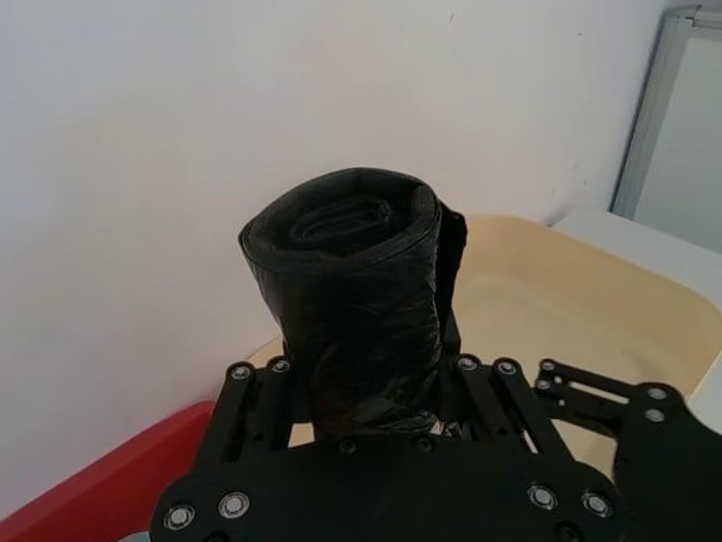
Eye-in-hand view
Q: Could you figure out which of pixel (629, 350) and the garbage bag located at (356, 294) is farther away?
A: pixel (629, 350)
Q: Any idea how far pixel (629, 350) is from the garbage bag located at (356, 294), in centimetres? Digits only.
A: 46.4
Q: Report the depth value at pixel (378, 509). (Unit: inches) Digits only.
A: 3.8
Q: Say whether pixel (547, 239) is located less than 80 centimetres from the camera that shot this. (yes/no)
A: yes
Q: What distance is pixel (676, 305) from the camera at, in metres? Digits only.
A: 0.476
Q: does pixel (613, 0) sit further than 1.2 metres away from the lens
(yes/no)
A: no
